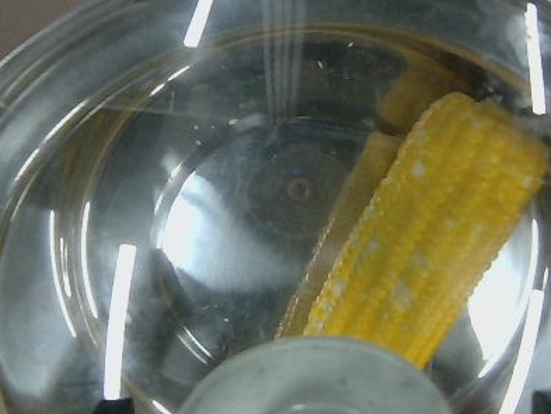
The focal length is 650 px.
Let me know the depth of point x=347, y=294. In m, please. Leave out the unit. 0.235
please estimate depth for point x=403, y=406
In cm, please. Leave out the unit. 15.1
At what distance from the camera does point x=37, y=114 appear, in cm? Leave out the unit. 18.1
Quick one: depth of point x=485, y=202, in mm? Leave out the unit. 213
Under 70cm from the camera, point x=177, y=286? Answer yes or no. yes
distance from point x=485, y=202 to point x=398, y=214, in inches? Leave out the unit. 1.1
